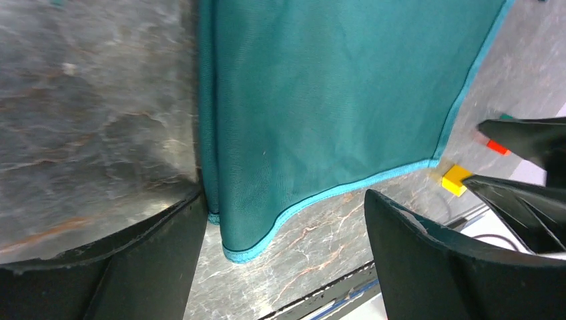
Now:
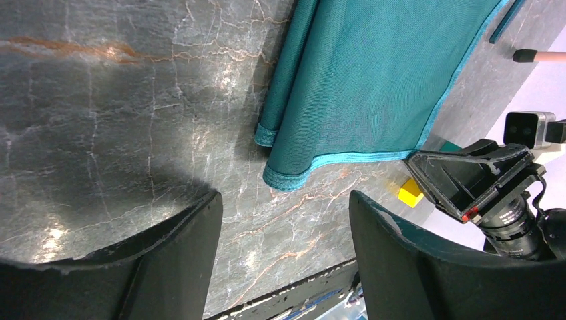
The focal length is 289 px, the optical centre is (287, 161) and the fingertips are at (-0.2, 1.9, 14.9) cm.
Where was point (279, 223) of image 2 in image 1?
[286, 254]
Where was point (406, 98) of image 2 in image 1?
[401, 113]
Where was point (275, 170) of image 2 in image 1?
[229, 249]
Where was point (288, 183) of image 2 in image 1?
[244, 255]
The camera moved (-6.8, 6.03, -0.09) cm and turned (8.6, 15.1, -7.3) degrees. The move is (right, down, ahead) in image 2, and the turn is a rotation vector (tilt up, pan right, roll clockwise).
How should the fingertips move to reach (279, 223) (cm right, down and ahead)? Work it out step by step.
In image 1: (286, 254)
Lens distortion: small
With the camera's turn undone = (286, 254) rotated by (-8.6, -15.1, 7.3) degrees = (189, 304)
Parallax in x = 189 - 279 = -90 px
Pixels from centre = 189 - 287 = -98 px
Depth = (focal length · move right - pixels from centre · move ahead) / parallax = (289 · (-6.8) - (-98) · (-0.09)) / (-90) = (-1965.2 - 8.82) / (-90) = -1974.02 / (-90) = 21.9 cm
Right of the camera = (x - centre x) · depth / focal length = (279 - 287) · 21.9 / 289 = -0.6 cm
Down from the camera = (y - centre y) · depth / focal length = (223 - 161) · 21.9 / 289 = 4.7 cm
From the fingertips = (right, down, depth) - fingertips = (-0.6, 4.7, 21.9) - (-0.2, 1.9, 14.9) = (-0.4, 2.8, 7.0) cm
Between the fingers? no
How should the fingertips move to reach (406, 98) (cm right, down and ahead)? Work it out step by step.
In image 1: (401, 113)
Lens distortion: small
With the camera's turn undone = (401, 113) rotated by (-8.6, -15.1, 7.3) degrees = (321, 168)
Parallax in x = 321 - 406 = -85 px
Pixels from centre = 321 - 287 = 34 px
Depth = (focal length · move right - pixels from centre · move ahead) / parallax = (289 · (-6.8) - 34 · (-0.09)) / (-85) = (-1965.2 - (-3.06)) / (-85) = -1962.14 / (-85) = 23.1 cm
Right of the camera = (x - centre x) · depth / focal length = (406 - 287) · 23.1 / 289 = 9.5 cm
Down from the camera = (y - centre y) · depth / focal length = (98 - 161) · 23.1 / 289 = -5.0 cm
From the fingertips = (right, down, depth) - fingertips = (9.5, -5.0, 23.1) - (-0.2, 1.9, 14.9) = (9.7, -6.9, 8.2) cm
Between the fingers? no
